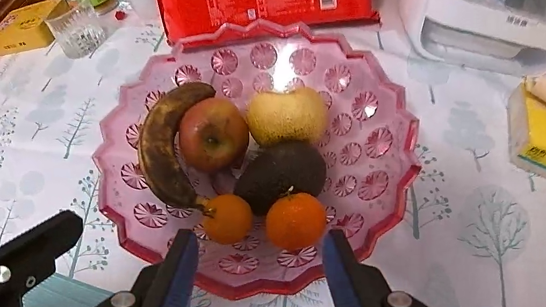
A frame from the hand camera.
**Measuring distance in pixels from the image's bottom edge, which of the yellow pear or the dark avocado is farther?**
the yellow pear

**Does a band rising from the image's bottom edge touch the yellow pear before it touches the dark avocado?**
no

